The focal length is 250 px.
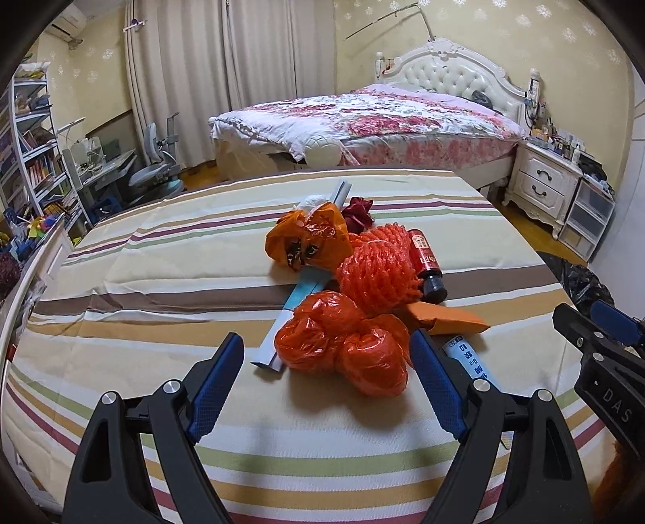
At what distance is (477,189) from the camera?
1182 millimetres

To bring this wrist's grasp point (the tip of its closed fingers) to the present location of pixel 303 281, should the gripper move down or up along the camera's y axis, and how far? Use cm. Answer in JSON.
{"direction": "up", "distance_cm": 2.6}

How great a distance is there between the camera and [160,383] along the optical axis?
139 mm

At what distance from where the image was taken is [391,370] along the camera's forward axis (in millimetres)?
112

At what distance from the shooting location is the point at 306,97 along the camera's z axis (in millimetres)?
2514

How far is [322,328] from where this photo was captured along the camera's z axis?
0.127 metres

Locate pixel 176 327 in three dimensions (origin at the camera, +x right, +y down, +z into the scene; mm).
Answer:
(-125, 48, 176)

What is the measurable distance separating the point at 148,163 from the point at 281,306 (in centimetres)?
277.5

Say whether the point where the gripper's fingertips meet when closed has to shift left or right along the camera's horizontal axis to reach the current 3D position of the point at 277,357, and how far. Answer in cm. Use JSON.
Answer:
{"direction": "left", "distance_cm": 3.1}

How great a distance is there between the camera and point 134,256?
0.255m

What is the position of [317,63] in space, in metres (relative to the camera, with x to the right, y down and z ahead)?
(-0.100, -2.577, 2.271)

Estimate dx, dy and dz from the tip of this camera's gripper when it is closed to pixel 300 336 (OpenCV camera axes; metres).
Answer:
(-0.013, 0.000, -0.005)

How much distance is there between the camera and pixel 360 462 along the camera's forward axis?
0.343 ft

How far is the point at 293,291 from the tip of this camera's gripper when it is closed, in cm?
6.6

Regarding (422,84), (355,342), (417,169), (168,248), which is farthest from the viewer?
(422,84)

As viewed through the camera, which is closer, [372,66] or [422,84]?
[422,84]

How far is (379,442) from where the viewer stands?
0.367 feet

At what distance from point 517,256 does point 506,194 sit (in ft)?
5.866

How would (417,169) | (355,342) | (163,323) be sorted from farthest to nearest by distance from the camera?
(417,169)
(163,323)
(355,342)

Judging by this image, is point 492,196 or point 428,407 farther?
point 492,196

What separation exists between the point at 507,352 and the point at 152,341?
282mm

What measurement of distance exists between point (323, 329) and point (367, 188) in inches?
10.04

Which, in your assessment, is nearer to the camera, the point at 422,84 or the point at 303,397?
the point at 303,397

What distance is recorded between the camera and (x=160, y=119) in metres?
1.770

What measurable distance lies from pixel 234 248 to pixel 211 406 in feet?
0.645

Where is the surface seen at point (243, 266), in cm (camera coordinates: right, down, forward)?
(-7.8, -0.4, 22.7)

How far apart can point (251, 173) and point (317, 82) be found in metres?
2.263
